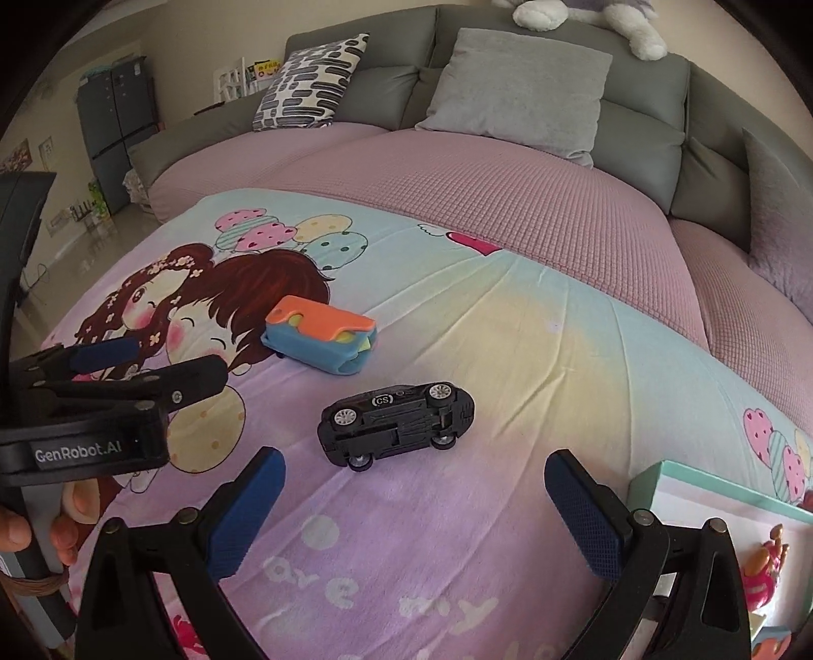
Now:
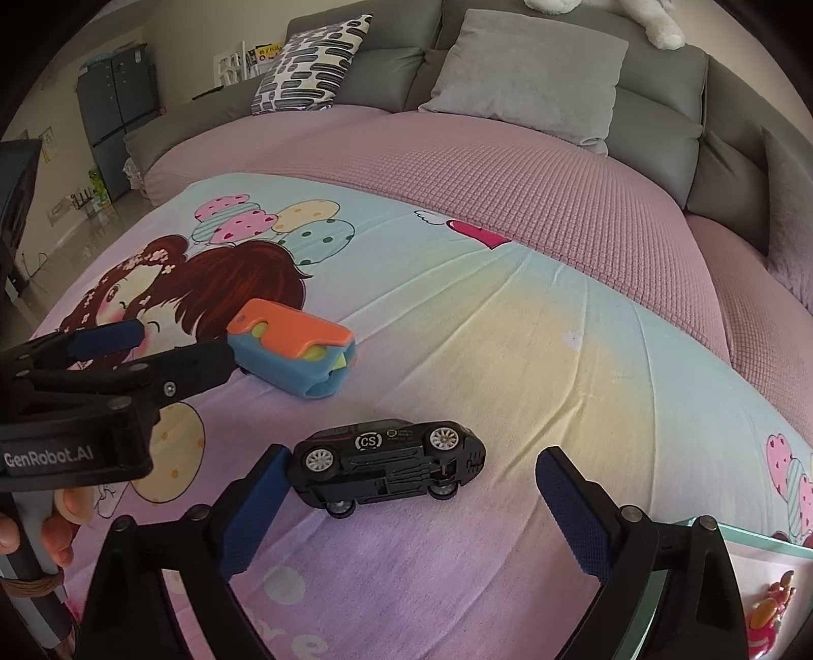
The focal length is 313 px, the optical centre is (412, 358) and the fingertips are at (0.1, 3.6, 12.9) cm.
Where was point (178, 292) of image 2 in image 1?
[209, 293]
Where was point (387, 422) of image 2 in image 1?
[398, 387]
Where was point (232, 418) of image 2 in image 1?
[271, 394]
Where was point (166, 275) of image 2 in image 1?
[195, 278]
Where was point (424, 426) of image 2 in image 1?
[426, 386]
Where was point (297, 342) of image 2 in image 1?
[330, 329]
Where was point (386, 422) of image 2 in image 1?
[397, 387]
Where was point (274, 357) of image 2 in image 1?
[310, 341]
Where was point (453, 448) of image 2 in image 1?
[446, 397]
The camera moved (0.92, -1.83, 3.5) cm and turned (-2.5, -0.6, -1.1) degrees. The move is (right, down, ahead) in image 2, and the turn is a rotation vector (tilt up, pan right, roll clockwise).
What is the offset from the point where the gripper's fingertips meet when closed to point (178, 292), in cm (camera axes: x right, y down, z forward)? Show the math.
Match in image 1: (209, 293)
Lens distortion: too large to triangulate
Estimated depth ≈ 18.6 cm
Right of the camera ≈ -17.8 cm
Down from the camera ≈ -5.0 cm
Offset = (right, down, depth) − fingertips = (-17.8, -5.0, 18.6) − (0.1, 3.6, 12.9) = (-17.9, -8.6, 5.7) cm
Would the fingertips close on that exact spot? no
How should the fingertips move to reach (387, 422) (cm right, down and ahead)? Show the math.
Match in image 1: (398, 387)
Lens distortion: small
With the camera's turn undone = (398, 387) rotated by (2.5, 0.6, 1.1) degrees = (401, 373)
Parallax in y = 373 − 422 = -49 px
Pixels from centre = 373 − 358 = 15 px
Depth = (focal length × move down − pixels from centre × move ahead) ÷ parallax = (313 × (-1.83) − 15 × 3.5) ÷ (-49) = (-572.79 − 52.5) ÷ (-49) = -625.29 ÷ (-49) = 12.8 cm
Right of the camera = (x − centre x) × depth ÷ focal length = (387 − 412) × 12.8 ÷ 313 = -1.0 cm
Down from the camera = (y − centre y) × depth ÷ focal length = (422 − 358) × 12.8 ÷ 313 = 2.6 cm
Offset = (right, down, depth) − fingertips = (-1.0, 2.6, 12.8) − (0.1, 3.6, 12.9) = (-1.1, -1.0, -0.1) cm
Would the fingertips close on that exact spot? yes
